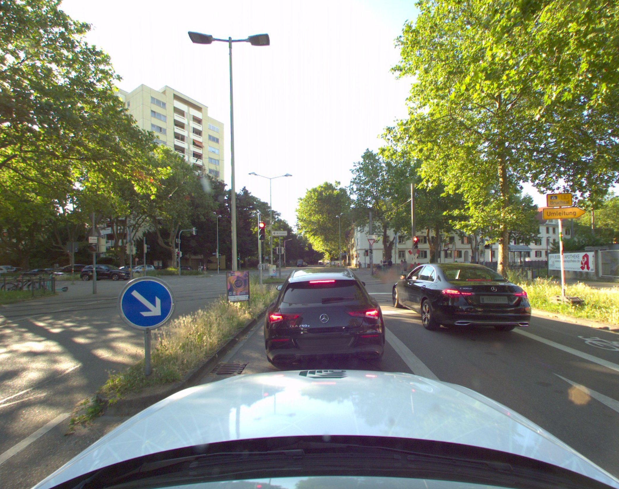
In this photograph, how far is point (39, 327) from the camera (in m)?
7.83

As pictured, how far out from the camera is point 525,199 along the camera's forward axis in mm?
49682

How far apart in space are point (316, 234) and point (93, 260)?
181 feet

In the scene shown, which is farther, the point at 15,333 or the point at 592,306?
the point at 592,306

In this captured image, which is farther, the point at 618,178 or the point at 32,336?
the point at 618,178

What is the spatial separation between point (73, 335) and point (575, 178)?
76.9ft

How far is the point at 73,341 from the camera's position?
245 inches

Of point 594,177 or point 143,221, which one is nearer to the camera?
point 594,177

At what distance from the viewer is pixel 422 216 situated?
1277 inches

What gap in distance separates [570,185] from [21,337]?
23075 millimetres

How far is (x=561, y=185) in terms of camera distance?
15.2m

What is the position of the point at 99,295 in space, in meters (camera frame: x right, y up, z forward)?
(-11.26, -2.74, 15.67)

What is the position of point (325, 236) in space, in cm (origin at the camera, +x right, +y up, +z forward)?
(372, 172, 6554)

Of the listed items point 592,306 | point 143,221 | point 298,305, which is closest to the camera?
point 298,305

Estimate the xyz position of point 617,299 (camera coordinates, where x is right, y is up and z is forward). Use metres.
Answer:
(9.16, -1.63, 8.13)

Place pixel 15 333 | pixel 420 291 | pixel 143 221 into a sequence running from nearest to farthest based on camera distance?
pixel 420 291, pixel 15 333, pixel 143 221

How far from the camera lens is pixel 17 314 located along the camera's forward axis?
9963mm

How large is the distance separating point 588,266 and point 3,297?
3258cm

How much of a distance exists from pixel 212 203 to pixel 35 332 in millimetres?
39487

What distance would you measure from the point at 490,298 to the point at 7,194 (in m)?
25.8

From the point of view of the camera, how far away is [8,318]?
9.37 m

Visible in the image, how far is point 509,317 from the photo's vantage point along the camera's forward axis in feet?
16.5

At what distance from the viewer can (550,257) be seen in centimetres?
2246
